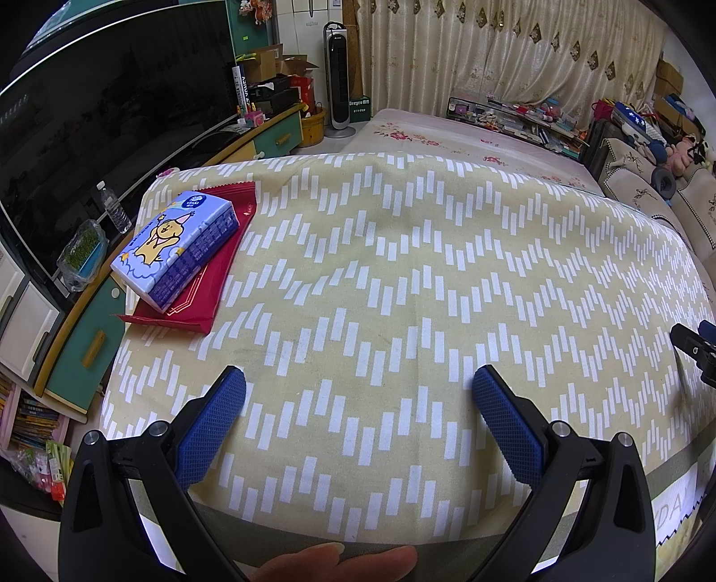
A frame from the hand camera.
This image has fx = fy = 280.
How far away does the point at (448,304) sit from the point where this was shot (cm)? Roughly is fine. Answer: 12 centimetres
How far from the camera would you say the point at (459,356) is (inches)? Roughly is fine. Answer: 4 inches
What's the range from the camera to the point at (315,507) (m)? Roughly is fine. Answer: 0.08 metres
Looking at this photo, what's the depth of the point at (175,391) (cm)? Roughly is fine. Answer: 10 centimetres
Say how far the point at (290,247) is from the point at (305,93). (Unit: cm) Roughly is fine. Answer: 199 centimetres
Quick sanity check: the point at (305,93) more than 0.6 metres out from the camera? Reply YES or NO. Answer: YES
